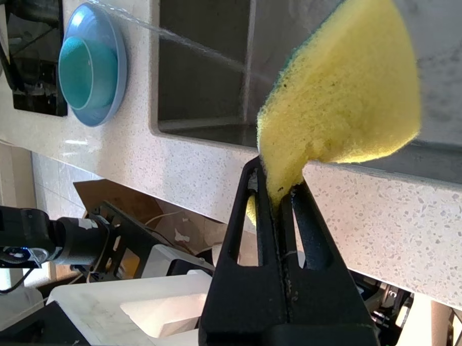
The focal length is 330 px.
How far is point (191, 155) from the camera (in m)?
0.447
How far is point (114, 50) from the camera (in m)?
0.511
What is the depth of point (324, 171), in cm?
32.4
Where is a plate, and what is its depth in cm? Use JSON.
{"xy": [91, 24], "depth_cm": 51.7}
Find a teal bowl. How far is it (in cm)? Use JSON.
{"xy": [87, 58], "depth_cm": 51.8}
